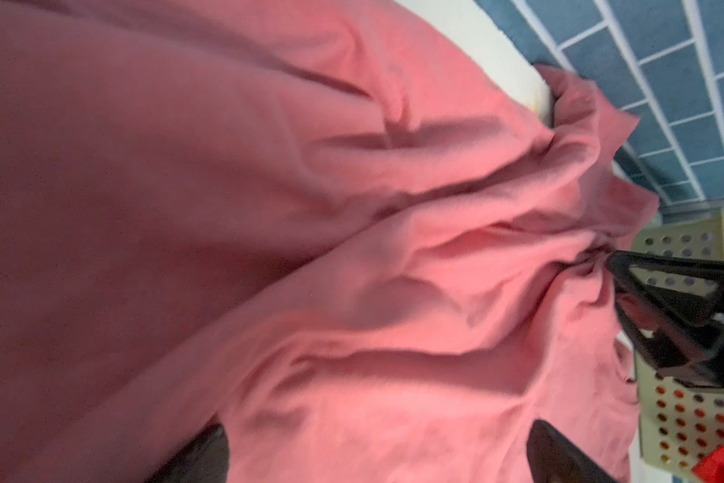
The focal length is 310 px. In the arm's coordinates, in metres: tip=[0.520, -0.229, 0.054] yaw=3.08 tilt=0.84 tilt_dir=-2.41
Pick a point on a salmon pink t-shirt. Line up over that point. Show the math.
Salmon pink t-shirt: at (281, 242)
Going straight down, the gripper lands at: (319, 396)
Error right in the image ≈ -0.017 m
Error up in the image ≈ 0.056 m
Image right, in the arm's axes = (cos(yaw), sin(yaw)) = (cos(3.08), sin(3.08)) = (-0.998, 0.062)
Image up, in the arm's axes = (-sin(yaw), cos(yaw)) = (-0.062, -0.998)
Move = error right * image right + error up * image up = -0.017 * (-0.998, 0.062) + 0.056 * (-0.062, -0.998) = (0.013, -0.057) m
Target = tip + move = (0.520, -0.229) + (0.013, -0.057) = (0.533, -0.286) m
Length of the move = sqrt(0.013^2 + (-0.057)^2) = 0.058 m
Lined up already (within 0.02 m)? 0.058 >= 0.02, so no
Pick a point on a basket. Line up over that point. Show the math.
Basket: at (670, 242)
Going straight down, the gripper lands at: (319, 396)
Error right in the image ≈ 0.426 m
Error up in the image ≈ 0.085 m
Image right, in the arm's axes = (cos(yaw), sin(yaw)) = (cos(3.08), sin(3.08)) = (-0.998, 0.062)
Image up, in the arm's axes = (-sin(yaw), cos(yaw)) = (-0.062, -0.998)
Move = error right * image right + error up * image up = 0.426 * (-0.998, 0.062) + 0.085 * (-0.062, -0.998) = (-0.430, -0.058) m
Target = tip + move = (0.520, -0.229) + (-0.430, -0.058) = (0.090, -0.287) m
Length of the move = sqrt((-0.430)^2 + (-0.058)^2) = 0.434 m
Lined up already (within 0.02 m)? 0.434 >= 0.02, so no
